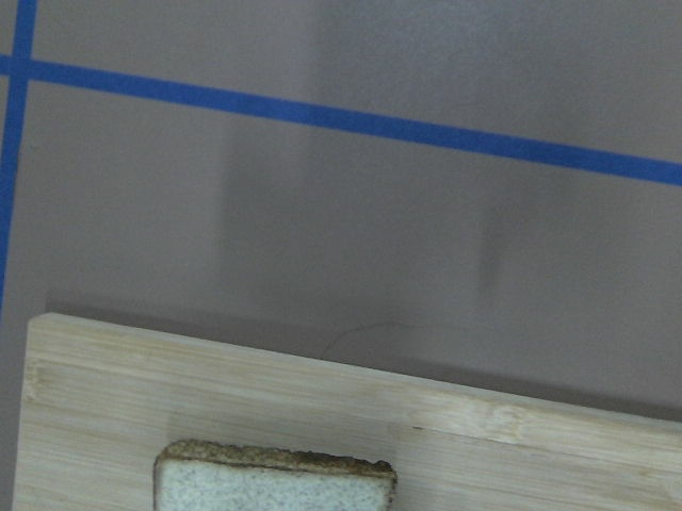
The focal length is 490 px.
How far away from the viewer does the spot at [124, 142] sit?
Answer: 9.6 in
Give me the range from the camera to the spot at [341, 472].
Answer: 8.7 in
Depth to the spot at [357, 310], please.
Answer: 9.6 in
